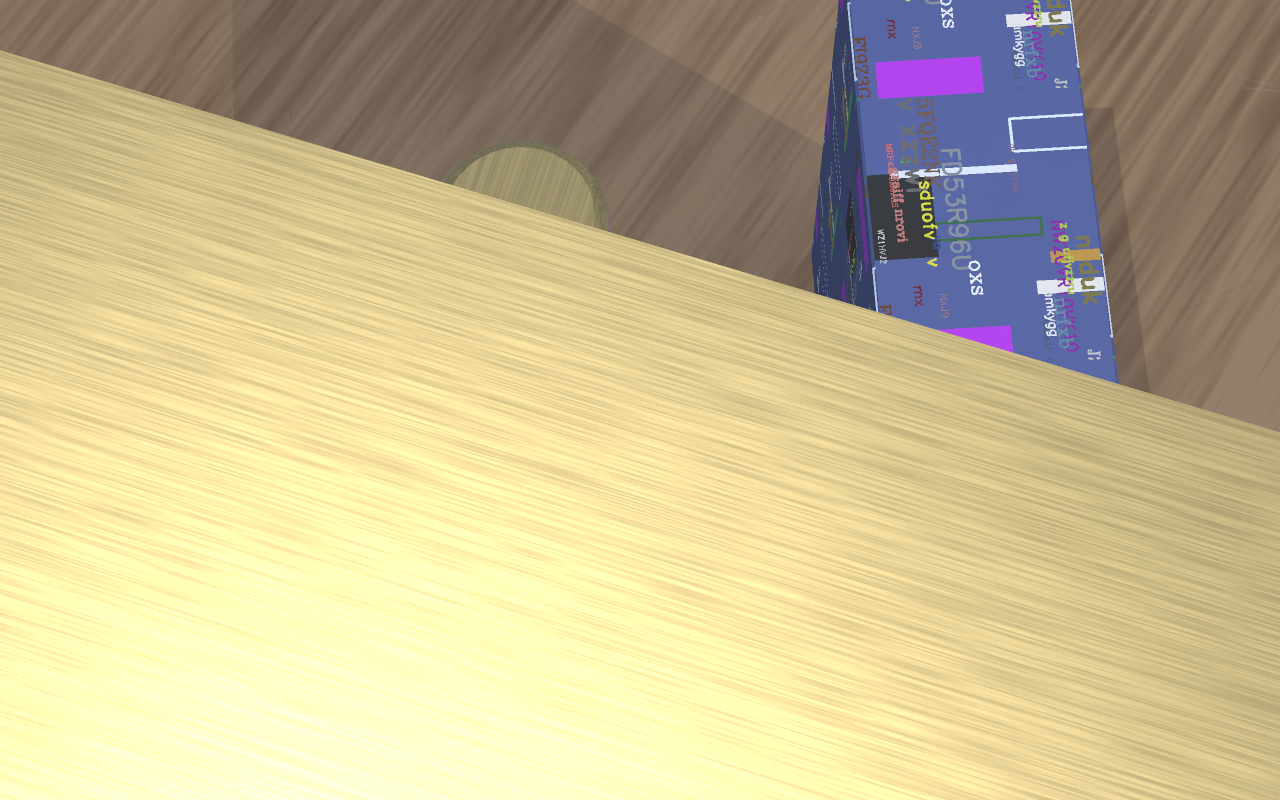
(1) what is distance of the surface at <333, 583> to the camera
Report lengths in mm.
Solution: It's roughly 390 millimeters from the lens.
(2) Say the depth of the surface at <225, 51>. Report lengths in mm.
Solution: 1039 millimeters or so.
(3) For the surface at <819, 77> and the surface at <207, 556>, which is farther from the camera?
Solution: It would be the surface at <819, 77>.
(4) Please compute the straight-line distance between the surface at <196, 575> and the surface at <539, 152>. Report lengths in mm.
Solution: Best guess: 496 millimeters.
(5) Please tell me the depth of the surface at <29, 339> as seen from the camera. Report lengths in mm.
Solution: It's roughly 403 millimeters from the lens.
